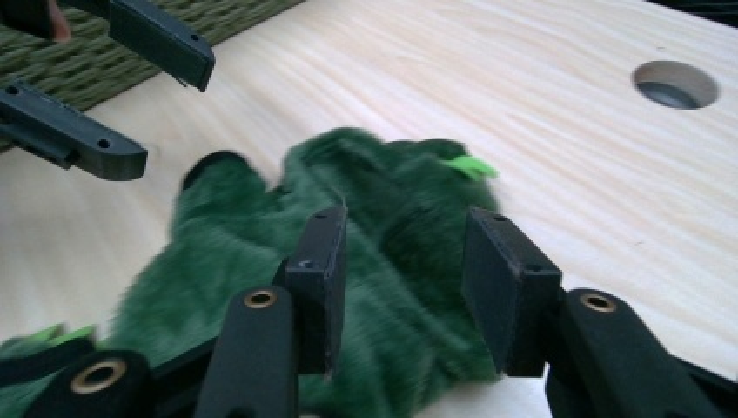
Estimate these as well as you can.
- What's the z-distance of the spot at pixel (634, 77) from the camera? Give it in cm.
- 26 cm
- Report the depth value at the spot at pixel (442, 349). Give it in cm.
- 14 cm
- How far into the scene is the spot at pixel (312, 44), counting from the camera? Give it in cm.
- 31 cm
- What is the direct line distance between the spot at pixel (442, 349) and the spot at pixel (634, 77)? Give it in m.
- 0.24 m
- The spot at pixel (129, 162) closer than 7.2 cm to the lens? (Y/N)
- N
